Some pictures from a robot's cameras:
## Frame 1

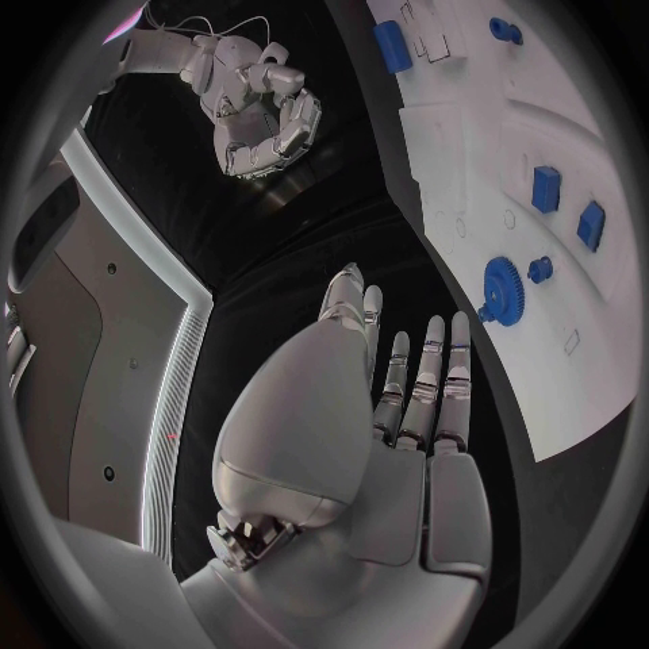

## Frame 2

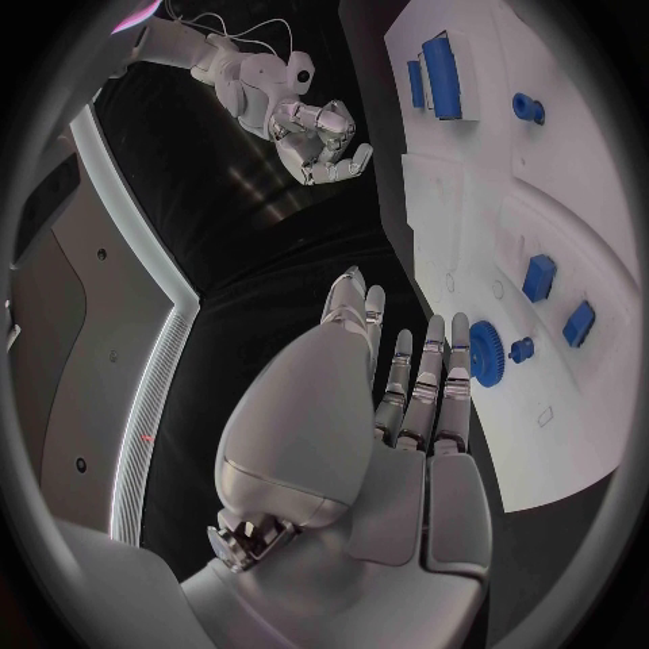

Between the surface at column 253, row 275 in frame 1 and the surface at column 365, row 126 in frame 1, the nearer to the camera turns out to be the surface at column 365, row 126 in frame 1.
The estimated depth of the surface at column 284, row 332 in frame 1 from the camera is 0.91 m.
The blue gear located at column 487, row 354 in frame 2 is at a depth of 0.15 m.
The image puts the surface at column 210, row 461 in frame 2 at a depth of 0.68 m.
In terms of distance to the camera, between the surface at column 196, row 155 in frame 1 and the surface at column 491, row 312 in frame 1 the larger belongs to the surface at column 196, row 155 in frame 1.
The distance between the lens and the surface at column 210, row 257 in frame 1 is 1.12 m.
